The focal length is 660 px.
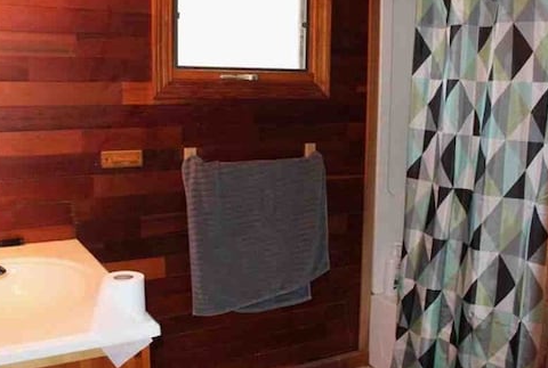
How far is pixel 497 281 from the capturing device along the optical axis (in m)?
2.61

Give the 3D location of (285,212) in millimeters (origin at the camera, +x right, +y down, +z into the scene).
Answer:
(52, 122, 2851)

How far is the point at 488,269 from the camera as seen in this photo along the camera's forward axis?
104 inches

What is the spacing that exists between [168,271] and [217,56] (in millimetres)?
900

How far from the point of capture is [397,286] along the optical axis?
10.2ft

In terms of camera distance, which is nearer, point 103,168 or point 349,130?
point 103,168

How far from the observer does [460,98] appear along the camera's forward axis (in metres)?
2.72

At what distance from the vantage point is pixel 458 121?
2.73 m

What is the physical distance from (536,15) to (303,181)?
1131mm

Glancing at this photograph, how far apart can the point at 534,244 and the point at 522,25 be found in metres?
0.82

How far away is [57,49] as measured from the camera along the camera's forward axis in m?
2.38

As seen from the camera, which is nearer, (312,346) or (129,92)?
(129,92)

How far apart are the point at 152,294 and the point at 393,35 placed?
1559 mm

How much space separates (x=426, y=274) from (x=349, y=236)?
1.31 ft

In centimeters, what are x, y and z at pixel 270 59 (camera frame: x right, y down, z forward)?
(-2, -53, 281)

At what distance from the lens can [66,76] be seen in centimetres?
240

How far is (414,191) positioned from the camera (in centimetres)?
296

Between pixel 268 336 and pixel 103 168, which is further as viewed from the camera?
pixel 268 336

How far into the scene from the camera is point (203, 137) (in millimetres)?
2702

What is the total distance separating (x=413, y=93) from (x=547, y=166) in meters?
0.74

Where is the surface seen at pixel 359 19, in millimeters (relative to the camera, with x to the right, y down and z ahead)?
(377, -728, 2936)
